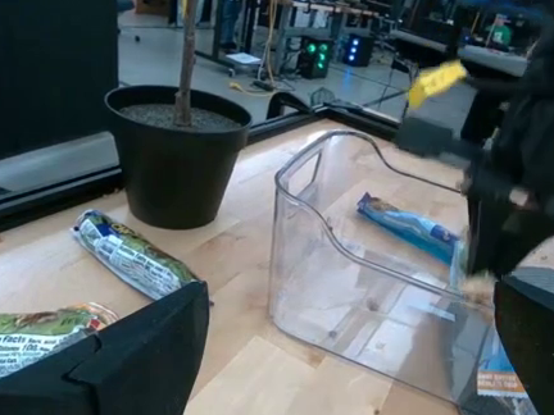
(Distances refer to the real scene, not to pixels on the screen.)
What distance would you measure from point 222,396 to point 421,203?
1.274 ft

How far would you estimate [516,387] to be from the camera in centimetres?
24.8

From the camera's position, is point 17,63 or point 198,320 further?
point 17,63

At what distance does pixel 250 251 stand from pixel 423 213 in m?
0.25

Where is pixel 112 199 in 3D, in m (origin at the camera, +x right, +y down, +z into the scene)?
(-0.157, -0.008, 0.413)

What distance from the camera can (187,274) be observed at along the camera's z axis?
0.997 feet

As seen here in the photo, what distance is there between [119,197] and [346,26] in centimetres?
577.7

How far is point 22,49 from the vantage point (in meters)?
2.03

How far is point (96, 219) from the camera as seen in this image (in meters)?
0.35

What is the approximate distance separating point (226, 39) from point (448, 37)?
414.0 centimetres

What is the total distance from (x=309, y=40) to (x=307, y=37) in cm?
5.7

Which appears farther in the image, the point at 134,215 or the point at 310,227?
the point at 134,215

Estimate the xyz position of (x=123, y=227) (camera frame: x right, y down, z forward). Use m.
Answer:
(-0.123, 0.016, 0.347)

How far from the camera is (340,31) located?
5433mm

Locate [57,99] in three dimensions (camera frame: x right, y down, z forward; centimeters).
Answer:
(-115.0, -56.8, 228.7)

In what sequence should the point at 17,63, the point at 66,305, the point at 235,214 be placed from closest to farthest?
the point at 66,305 < the point at 235,214 < the point at 17,63

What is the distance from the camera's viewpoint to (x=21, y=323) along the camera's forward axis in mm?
234

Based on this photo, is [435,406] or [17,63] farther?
[17,63]

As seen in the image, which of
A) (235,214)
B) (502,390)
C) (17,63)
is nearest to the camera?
(502,390)

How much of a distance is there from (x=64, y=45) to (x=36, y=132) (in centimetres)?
46.8

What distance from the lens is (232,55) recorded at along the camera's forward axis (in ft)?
15.91

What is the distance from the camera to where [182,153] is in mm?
335

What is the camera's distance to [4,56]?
6.451ft
